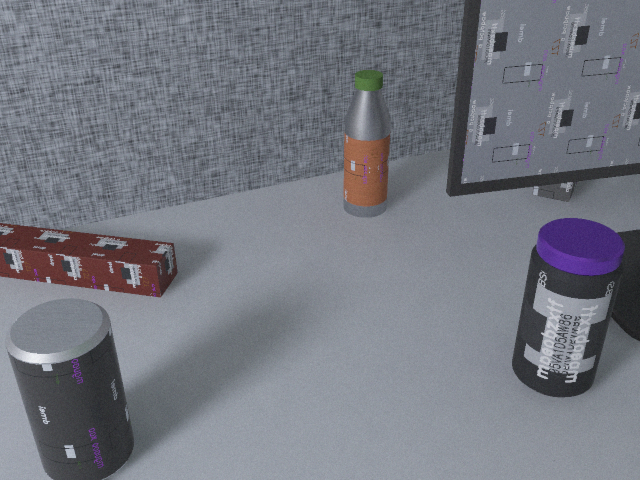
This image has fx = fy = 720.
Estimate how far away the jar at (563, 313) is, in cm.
57.5
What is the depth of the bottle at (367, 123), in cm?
81.3
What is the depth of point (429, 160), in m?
0.96
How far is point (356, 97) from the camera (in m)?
0.77
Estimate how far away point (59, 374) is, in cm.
45.2
